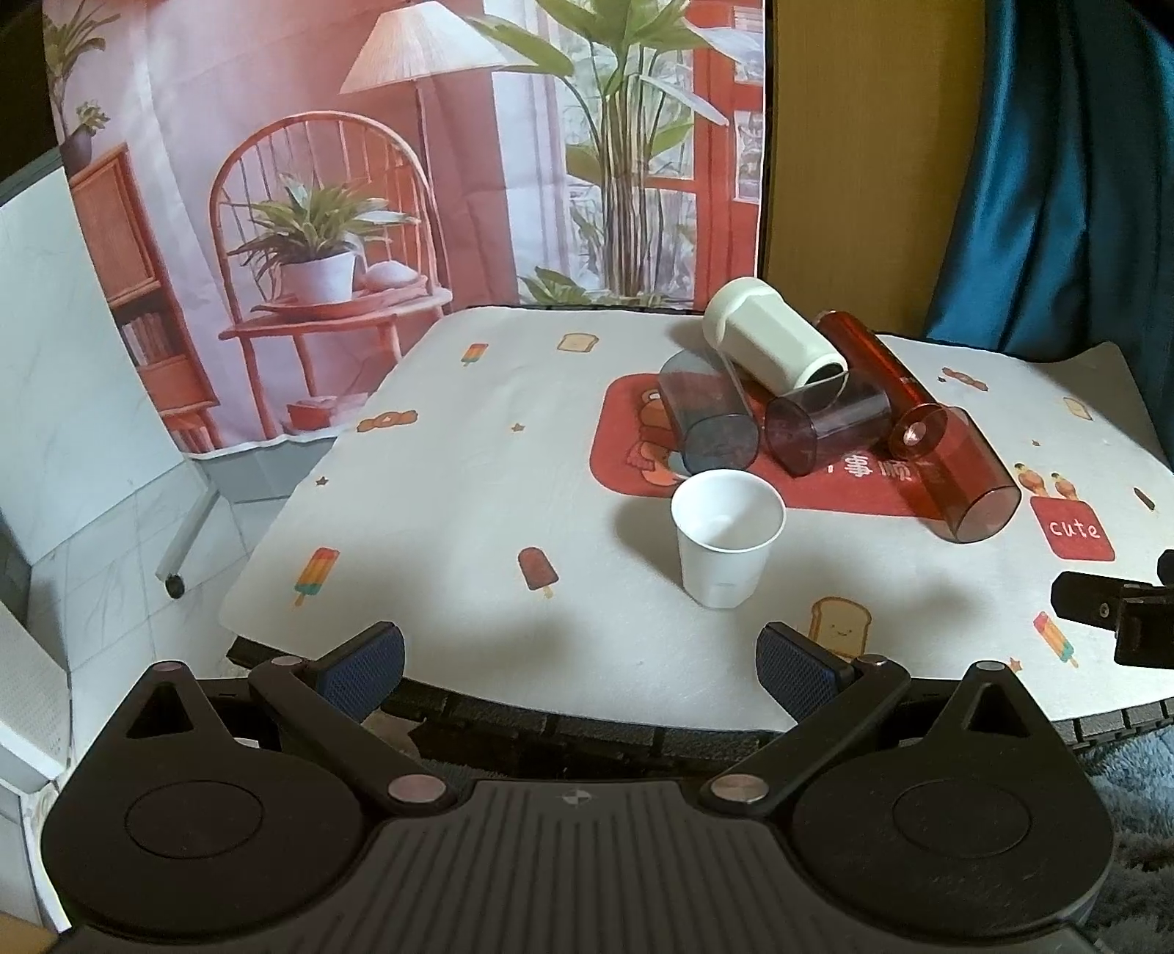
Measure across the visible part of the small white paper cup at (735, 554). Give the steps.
Actual size ≈ 7.9 cm
Edges: (722, 470), (743, 601)
Apparent size = √((743 - 722)² + (601 - 470)²) = 133 px
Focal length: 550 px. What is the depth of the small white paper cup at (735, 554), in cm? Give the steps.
Depth = focal length · actual size / apparent size = 550 · 7.9 / 133 = 32.7 cm
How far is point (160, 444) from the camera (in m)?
1.240
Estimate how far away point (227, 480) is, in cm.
105.9
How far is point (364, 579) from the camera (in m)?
0.354
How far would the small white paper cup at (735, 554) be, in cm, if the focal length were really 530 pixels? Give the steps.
Depth = focal length · actual size / apparent size = 530 · 7.9 / 133 = 31.5 cm
